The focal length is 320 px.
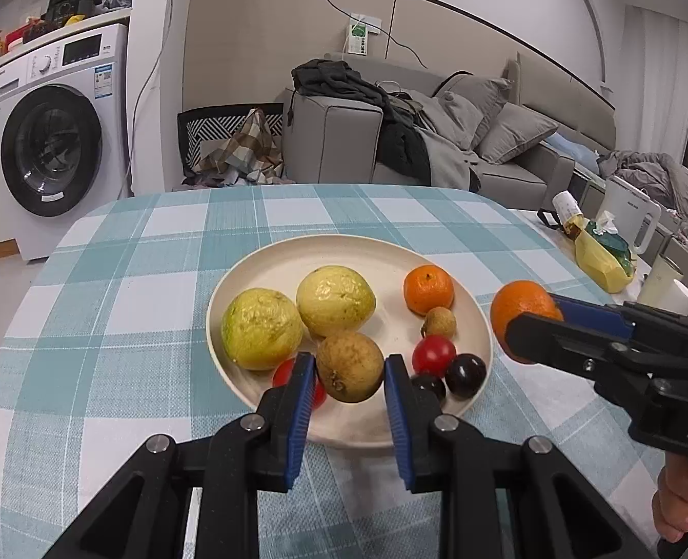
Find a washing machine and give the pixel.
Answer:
(58, 139)

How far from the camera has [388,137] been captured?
90.6 cm

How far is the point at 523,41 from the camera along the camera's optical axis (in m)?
1.369

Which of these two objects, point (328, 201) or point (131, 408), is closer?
point (131, 408)

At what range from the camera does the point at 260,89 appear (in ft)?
4.173

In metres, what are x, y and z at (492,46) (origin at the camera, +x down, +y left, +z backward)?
(-1.412, -0.893, -1.365)

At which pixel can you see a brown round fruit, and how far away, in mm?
[350,373], 109 mm

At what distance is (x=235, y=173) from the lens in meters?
1.299

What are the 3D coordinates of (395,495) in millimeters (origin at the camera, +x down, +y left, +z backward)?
(113, -26, -136)

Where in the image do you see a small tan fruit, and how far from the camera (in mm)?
(440, 322), 212 mm

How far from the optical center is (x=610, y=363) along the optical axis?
0.079 meters

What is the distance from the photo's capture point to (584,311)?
12.6 cm

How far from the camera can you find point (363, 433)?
16.1cm

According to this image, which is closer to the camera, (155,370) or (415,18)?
(155,370)

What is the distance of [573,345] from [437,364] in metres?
0.096

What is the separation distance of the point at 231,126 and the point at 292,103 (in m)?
0.390

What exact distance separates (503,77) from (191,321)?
7.096ft

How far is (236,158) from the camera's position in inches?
50.00

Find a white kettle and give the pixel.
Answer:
[632, 216]

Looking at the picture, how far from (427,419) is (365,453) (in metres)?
0.092

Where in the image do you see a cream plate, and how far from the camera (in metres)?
[358,252], 0.284 metres

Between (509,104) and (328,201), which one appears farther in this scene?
(509,104)

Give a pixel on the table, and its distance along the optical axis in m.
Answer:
(127, 287), 0.229 m
